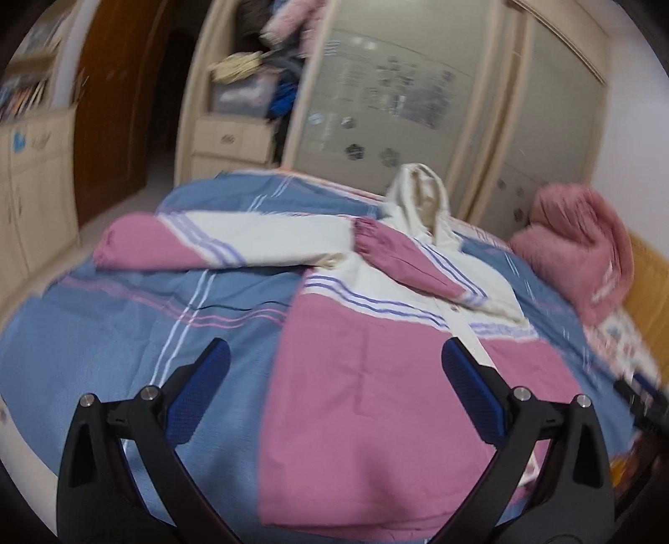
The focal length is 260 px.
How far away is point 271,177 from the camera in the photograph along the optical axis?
79.1 centimetres

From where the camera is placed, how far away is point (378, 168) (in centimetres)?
113.0

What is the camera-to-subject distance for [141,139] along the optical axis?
1.503m

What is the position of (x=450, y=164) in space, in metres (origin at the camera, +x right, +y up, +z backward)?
(0.558, 0.492, -1.090)

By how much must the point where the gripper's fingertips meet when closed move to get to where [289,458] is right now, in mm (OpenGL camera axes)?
(-33, -105, -15)

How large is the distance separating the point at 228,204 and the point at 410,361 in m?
0.530

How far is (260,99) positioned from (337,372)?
125.9 cm

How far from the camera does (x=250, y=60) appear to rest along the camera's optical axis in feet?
2.916

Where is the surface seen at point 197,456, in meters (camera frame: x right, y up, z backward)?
(-0.110, -0.152, -0.140)

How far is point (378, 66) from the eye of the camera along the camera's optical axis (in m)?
0.876

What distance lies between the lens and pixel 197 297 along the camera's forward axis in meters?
0.298

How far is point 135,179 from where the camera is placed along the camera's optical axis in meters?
1.622

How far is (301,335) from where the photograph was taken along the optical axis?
0.874ft

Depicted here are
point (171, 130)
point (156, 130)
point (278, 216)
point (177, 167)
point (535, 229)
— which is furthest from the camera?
point (171, 130)

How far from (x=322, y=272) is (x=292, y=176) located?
597mm

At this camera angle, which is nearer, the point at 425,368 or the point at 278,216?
the point at 425,368

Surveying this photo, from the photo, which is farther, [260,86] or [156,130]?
[156,130]

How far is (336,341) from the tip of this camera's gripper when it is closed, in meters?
0.152

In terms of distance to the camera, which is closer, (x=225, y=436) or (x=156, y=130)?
(x=225, y=436)

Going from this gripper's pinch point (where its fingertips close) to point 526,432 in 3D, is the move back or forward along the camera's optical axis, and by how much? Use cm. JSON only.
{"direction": "back", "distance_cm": 8.6}

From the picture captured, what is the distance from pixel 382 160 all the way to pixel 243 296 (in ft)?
3.301

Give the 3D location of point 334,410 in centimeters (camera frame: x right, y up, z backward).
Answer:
(0.0, -12.9, -20.5)

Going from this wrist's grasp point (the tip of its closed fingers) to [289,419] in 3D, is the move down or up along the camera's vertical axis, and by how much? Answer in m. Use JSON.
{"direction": "down", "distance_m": 0.089}

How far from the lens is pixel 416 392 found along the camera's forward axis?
0.243m

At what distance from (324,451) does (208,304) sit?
0.225 metres

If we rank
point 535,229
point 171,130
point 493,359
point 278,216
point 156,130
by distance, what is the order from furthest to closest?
1. point 171,130
2. point 156,130
3. point 535,229
4. point 278,216
5. point 493,359

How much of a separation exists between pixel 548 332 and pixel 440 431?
0.502 m
